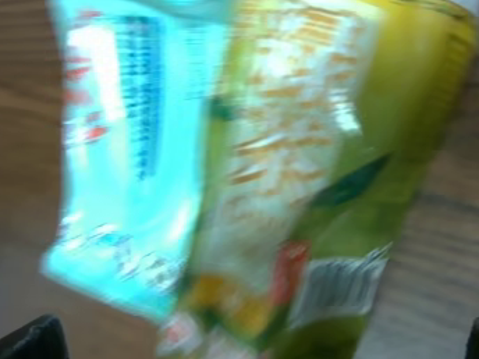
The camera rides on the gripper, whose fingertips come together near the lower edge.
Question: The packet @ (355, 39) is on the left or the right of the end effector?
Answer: Right, judging by the image.

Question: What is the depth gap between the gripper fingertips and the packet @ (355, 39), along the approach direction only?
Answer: 1.2 in more.

